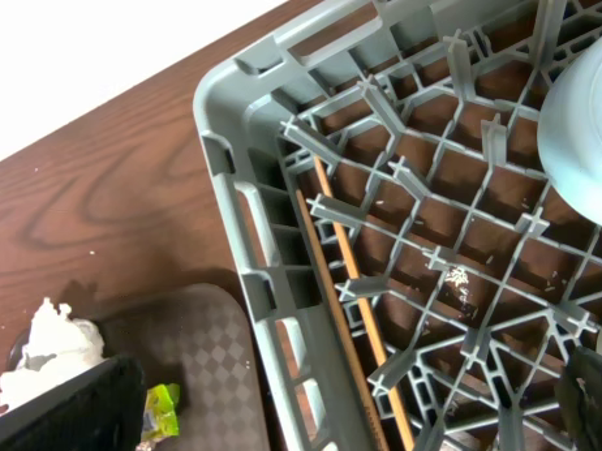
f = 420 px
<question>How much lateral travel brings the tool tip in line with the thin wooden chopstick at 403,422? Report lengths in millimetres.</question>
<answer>right 39 millimetres</answer>
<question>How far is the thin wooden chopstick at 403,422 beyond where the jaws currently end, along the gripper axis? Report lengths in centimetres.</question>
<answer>13.7 centimetres</answer>
